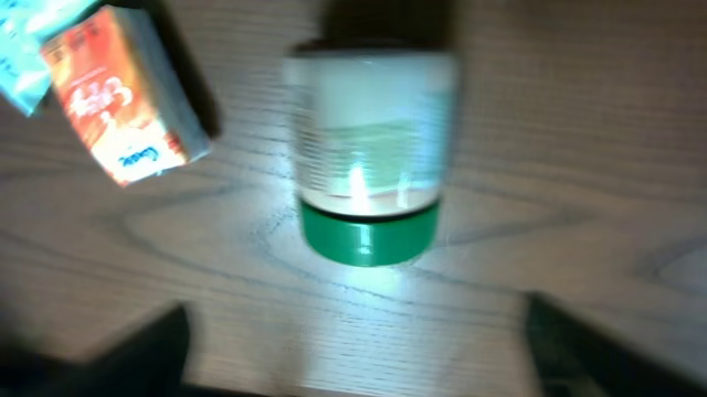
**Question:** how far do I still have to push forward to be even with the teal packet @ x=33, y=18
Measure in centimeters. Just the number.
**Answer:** 10.0

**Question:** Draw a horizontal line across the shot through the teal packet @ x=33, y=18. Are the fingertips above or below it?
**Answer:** below

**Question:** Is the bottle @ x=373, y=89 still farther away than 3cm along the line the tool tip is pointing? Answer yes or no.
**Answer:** yes

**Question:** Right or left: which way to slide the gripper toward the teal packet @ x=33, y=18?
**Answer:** left

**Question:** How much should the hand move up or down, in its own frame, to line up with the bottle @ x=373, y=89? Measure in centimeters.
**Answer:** 5.4 up

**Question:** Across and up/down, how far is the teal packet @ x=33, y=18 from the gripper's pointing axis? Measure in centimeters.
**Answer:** 13.8 to the left / 7.8 up

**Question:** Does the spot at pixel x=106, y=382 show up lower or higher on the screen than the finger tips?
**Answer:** lower

